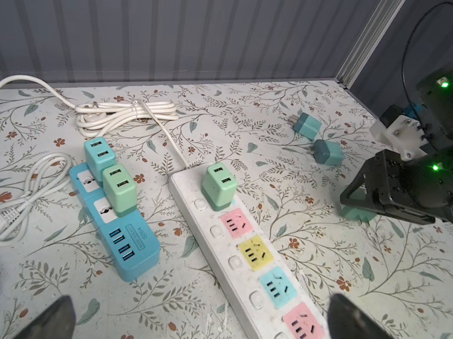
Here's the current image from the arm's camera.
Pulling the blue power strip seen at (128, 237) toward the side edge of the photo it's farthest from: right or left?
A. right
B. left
A

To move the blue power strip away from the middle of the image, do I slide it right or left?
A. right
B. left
B

